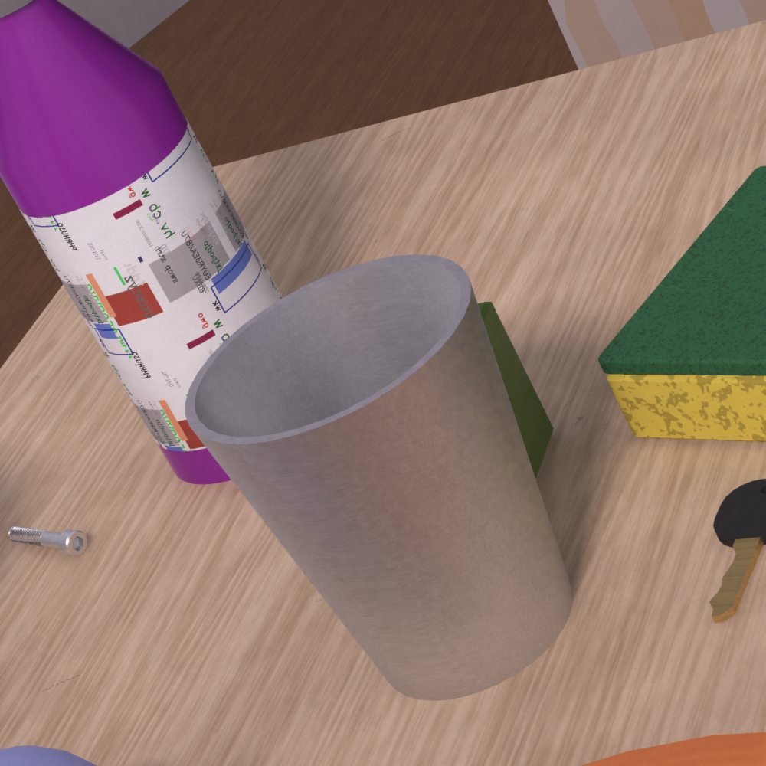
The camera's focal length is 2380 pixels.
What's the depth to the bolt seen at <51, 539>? 83.7 cm
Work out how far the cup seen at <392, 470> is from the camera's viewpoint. 61.7 cm
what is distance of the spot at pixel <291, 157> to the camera 105.8 cm
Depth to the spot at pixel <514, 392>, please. 74.0 cm
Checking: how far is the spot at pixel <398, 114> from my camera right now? 317.6 cm
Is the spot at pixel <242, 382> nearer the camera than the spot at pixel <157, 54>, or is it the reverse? the spot at pixel <242, 382>
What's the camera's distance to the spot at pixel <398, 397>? 60.8 cm
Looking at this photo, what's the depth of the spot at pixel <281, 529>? 64.2 cm
